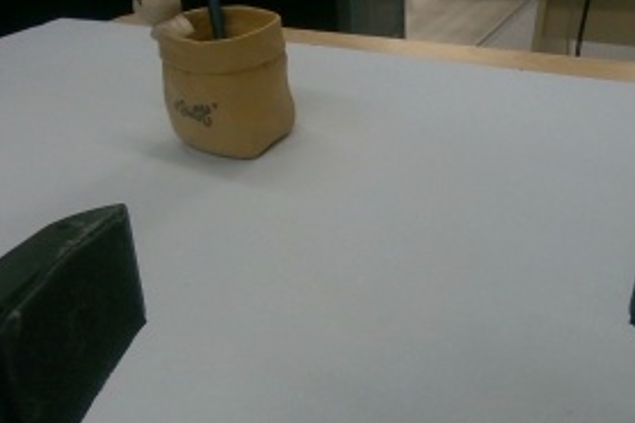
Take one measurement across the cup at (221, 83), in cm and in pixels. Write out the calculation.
Actual size ≈ 7.7 cm
Opposite edges: (166, 90), (286, 76)
Size in pixels = √((286 − 166)² + (90 − 76)²) = 121 px
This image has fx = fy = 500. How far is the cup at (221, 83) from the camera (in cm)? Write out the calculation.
Depth = focal length × actual size / size in pixels = 500 × 7.7 / 121 = 31.8 cm
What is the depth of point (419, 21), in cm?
282.0
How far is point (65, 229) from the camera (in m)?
0.076
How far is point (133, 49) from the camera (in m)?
0.531
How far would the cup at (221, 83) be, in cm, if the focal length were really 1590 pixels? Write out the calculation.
Depth = focal length × actual size / size in pixels = 1590 × 7.7 / 121 = 101.2 cm
